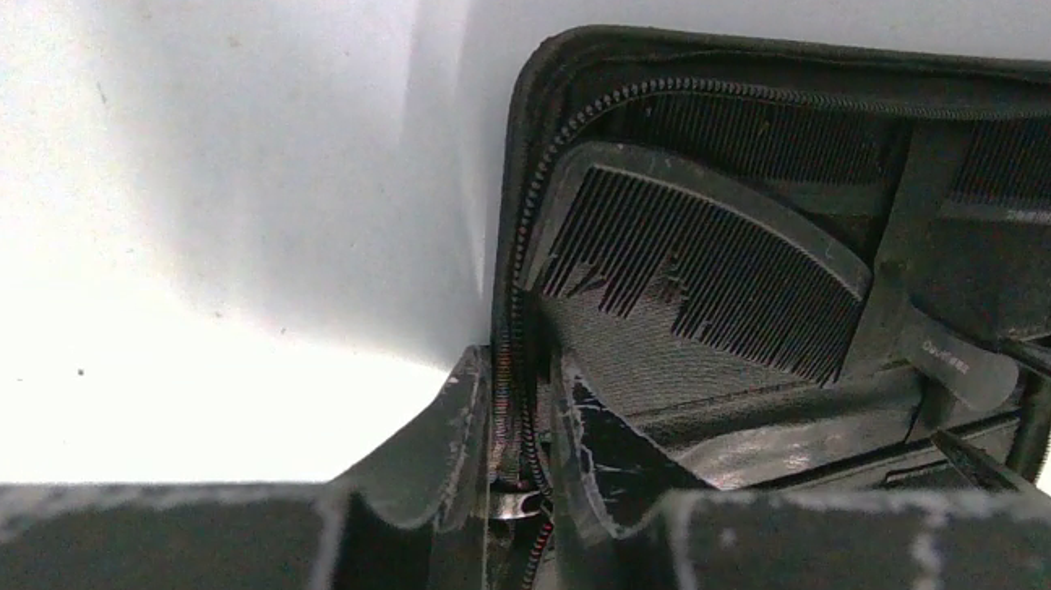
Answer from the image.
Measured side to side, is the black comb located at <656, 232> larger than 2.6 in? Answer yes or no.
=> no
